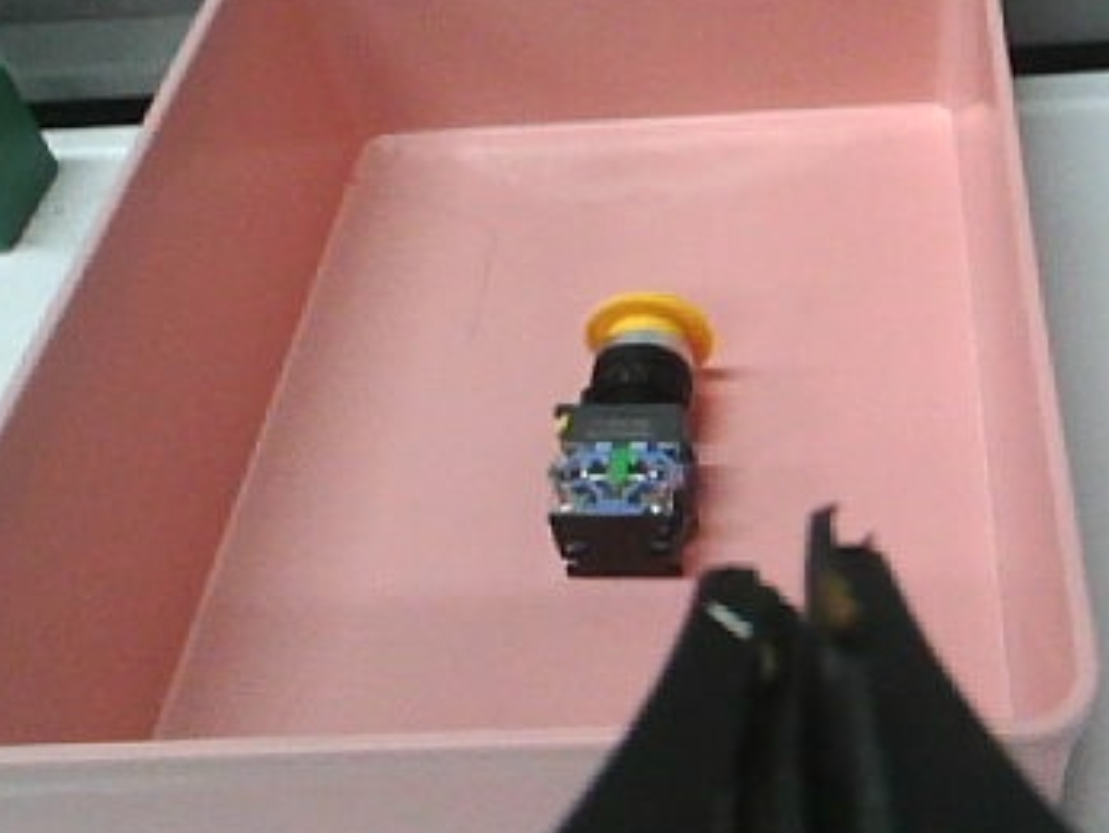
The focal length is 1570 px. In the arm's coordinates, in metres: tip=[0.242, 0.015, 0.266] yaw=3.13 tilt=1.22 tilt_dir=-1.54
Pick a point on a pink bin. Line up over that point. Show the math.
Pink bin: at (241, 655)
Where the gripper would land: below the image
Gap right in the image ≈ -0.175 m
Gap up in the image ≈ 0.184 m
Image right, in the arm's axes = (cos(yaw), sin(yaw)) = (cos(3.13), sin(3.13)) = (-1.000, 0.012)
Image up, in the arm's axes = (-sin(yaw), cos(yaw)) = (-0.012, -1.000)
Move = gap right · image right + gap up · image up = -0.175 · (-1.000, 0.012) + 0.184 · (-0.012, -1.000) = (0.173, -0.186) m
Goal = tip + move = (0.242, 0.015) + (0.173, -0.186) = (0.415, -0.171) m
Distance to move = √(0.173² + (-0.186)²) = 0.254 m
Lined up before the move (within 0.02 m)? 0.254 ≥ 0.02, so no
